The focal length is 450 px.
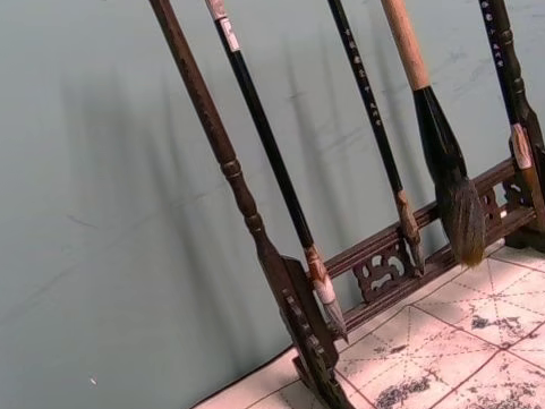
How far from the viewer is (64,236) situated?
46.0 centimetres

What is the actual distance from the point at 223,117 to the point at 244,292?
0.211 meters

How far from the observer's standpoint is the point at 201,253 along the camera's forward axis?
1.699 ft

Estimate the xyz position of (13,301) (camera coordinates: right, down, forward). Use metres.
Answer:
(-0.270, 0.102, 0.450)

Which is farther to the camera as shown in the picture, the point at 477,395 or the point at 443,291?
the point at 443,291

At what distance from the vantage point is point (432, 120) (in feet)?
1.261

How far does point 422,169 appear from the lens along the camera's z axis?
606mm

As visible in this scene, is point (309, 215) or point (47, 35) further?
point (309, 215)

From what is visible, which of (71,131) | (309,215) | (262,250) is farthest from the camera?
(309,215)

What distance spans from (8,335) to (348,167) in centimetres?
42.7

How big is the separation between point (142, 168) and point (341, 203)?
9.70 inches

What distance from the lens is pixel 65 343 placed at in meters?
0.475

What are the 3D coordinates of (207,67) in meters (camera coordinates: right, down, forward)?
(-0.070, -0.149, 0.476)

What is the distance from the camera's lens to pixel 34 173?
0.442m

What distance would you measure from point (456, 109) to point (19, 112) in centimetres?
53.5

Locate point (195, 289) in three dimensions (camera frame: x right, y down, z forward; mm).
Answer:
(-90, 99, 521)

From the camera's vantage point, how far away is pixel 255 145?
1.664 feet

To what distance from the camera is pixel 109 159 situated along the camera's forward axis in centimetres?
46.7

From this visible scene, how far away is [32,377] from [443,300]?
46.0 cm

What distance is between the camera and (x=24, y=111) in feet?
1.412

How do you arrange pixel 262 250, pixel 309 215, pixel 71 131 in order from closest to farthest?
pixel 262 250
pixel 71 131
pixel 309 215

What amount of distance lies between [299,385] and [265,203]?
202 mm
